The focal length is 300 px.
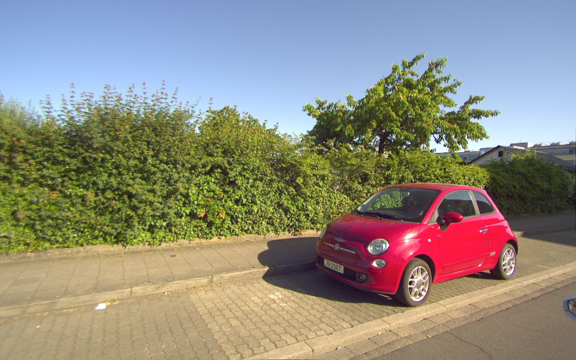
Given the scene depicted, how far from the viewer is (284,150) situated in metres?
7.56

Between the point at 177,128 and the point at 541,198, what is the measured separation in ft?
53.1

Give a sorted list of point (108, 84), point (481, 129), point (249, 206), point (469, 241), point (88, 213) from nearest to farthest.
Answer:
1. point (469, 241)
2. point (88, 213)
3. point (108, 84)
4. point (249, 206)
5. point (481, 129)

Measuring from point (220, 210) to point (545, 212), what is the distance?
1445cm

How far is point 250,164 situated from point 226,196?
2.84 feet

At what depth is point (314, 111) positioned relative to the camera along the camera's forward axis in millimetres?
10478

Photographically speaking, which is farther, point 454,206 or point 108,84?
point 108,84

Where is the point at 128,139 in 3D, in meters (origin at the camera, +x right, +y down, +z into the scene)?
(-2.78, -0.71, 5.06)

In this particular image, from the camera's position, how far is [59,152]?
505cm

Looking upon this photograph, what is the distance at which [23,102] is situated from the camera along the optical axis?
4.96 m

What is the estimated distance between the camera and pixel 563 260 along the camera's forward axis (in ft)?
19.0

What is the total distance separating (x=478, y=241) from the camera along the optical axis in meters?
4.42

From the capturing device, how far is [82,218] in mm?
5055

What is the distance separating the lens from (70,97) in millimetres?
5176

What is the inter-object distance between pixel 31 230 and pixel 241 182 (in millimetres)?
3583

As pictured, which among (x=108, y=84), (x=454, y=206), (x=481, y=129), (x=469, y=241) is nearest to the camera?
(x=469, y=241)

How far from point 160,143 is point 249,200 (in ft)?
6.91

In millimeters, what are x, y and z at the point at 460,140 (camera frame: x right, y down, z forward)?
(6337, -1475, 10977)

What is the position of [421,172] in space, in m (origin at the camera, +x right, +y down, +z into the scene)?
(4.02, -0.29, 9.08)

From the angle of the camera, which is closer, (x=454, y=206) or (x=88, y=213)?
(x=454, y=206)

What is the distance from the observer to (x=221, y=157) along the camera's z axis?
19.7 feet

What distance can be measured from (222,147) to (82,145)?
2.46 metres
